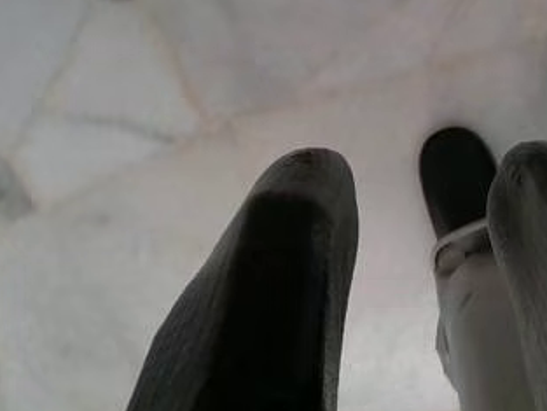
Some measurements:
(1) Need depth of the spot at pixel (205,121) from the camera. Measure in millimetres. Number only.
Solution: 685
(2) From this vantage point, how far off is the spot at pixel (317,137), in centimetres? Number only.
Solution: 65.8
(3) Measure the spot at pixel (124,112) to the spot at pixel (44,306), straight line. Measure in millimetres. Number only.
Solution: 214
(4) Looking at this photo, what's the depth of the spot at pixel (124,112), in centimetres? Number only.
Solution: 70.7
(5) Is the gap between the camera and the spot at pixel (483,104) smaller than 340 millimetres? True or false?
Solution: False.
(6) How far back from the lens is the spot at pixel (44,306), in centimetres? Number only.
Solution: 76.3
